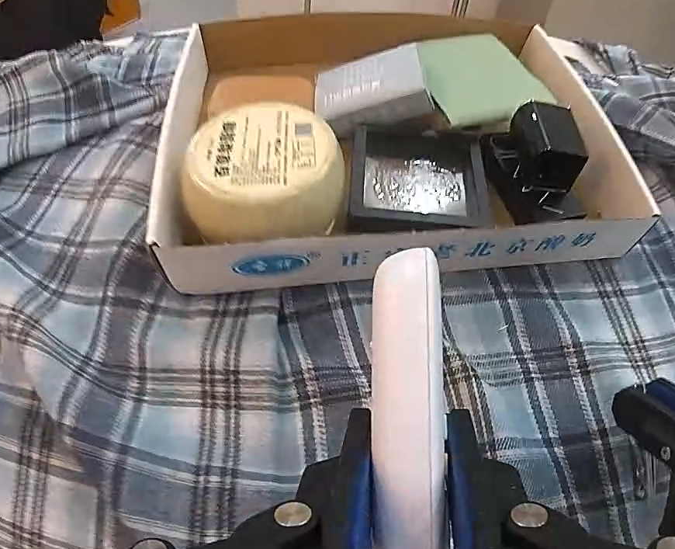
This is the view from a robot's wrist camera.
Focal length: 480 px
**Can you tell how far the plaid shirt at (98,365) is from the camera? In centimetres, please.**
Roughly 19 cm from the viewpoint.

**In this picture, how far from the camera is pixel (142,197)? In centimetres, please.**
25 cm or so.

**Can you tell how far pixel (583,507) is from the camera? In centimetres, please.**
Depth: 16 cm.

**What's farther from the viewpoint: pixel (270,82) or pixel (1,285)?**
I think pixel (270,82).

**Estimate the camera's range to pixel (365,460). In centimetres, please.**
Its depth is about 10 cm.

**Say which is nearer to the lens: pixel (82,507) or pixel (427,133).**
Pixel (82,507) is the nearer one.

